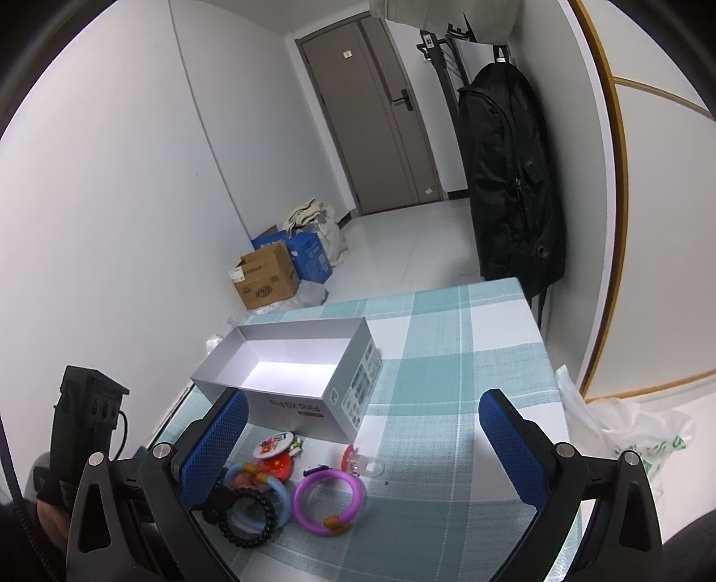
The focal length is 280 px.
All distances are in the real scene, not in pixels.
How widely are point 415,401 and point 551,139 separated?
455 mm

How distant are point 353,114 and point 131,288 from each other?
2.245 metres

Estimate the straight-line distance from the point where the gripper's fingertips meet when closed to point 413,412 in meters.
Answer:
0.110

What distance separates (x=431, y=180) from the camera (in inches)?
88.03

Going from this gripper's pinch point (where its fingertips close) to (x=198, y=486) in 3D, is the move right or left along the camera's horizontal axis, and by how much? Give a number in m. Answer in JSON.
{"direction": "left", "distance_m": 0.051}

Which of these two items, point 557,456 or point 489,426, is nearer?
point 557,456

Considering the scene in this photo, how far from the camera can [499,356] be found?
0.763 ft

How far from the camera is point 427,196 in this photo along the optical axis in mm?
2342

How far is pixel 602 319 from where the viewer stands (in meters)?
0.297

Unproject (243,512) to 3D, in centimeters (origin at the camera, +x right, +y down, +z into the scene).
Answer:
(-10.2, 16.8, 16.7)

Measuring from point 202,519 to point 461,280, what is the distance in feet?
3.894

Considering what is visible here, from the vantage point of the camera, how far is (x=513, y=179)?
13.55 inches

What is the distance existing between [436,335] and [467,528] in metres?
0.200

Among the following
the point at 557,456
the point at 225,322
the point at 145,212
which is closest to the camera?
the point at 557,456

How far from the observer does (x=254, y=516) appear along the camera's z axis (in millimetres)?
163

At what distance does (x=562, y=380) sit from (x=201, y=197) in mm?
1457

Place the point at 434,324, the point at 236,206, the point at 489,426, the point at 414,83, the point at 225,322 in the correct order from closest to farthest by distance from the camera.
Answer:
the point at 489,426 → the point at 434,324 → the point at 225,322 → the point at 236,206 → the point at 414,83

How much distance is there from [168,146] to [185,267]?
58.6cm

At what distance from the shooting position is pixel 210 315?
3.641 feet

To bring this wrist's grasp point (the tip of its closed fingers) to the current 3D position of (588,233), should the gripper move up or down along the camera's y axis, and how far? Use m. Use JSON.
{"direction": "up", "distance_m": 0.147}

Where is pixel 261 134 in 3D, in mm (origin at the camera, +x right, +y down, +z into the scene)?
(-679, -1146, 1441)

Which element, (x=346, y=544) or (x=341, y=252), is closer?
(x=346, y=544)

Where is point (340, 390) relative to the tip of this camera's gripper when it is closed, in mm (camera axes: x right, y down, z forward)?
(-20, 23, 71)

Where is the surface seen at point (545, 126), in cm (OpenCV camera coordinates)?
(30.1, -30.6, 30.8)

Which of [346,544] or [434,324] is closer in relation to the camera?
[346,544]

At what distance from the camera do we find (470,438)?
0.586 feet

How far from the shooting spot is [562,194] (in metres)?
0.350
